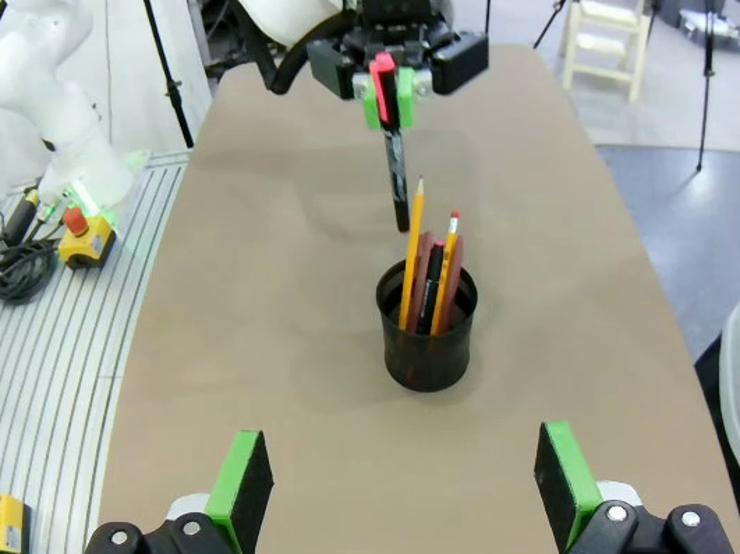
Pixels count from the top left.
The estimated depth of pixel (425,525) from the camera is 0.379m.
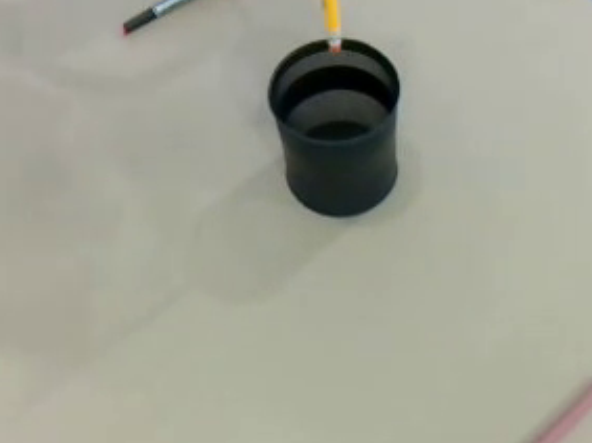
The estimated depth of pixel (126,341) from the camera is 0.512m.
